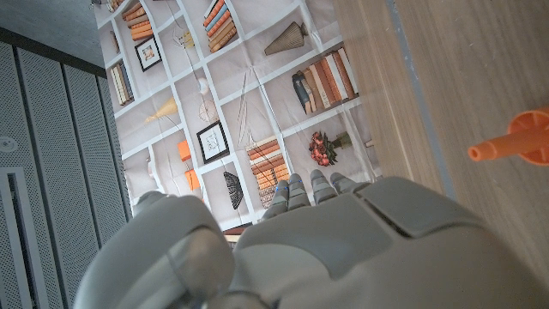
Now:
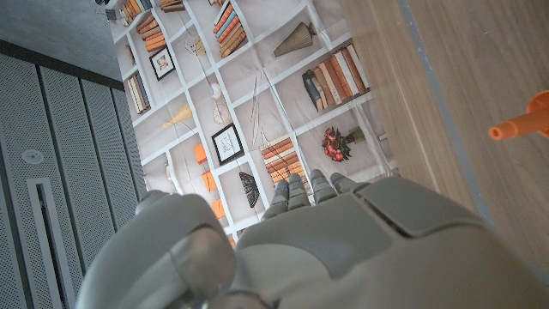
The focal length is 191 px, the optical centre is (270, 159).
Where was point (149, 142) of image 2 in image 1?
[131, 136]
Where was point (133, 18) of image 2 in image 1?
[119, 4]
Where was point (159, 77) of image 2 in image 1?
[144, 68]
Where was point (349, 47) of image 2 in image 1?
[340, 51]
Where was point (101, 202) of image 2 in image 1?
[80, 196]
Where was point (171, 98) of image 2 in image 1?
[155, 91]
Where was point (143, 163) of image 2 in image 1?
[124, 157]
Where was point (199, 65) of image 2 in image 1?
[187, 59]
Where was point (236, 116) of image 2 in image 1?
[223, 114]
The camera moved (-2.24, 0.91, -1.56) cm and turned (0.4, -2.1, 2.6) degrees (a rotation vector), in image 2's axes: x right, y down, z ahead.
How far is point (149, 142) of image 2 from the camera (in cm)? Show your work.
Same point in image 1: (131, 136)
Lens distortion: small
With the camera's turn undone = (131, 136) rotated by (-0.4, 2.1, -2.6) degrees = (141, 144)
Disparity in x = 141 - 149 = -8 px, too small to triangulate
Depth by eye ≈ 77.1 cm
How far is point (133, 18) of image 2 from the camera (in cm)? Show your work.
Same point in image 1: (119, 4)
Lens distortion: small, but non-square pixels can throw off triangulation
Depth by eye ≈ 83.0 cm
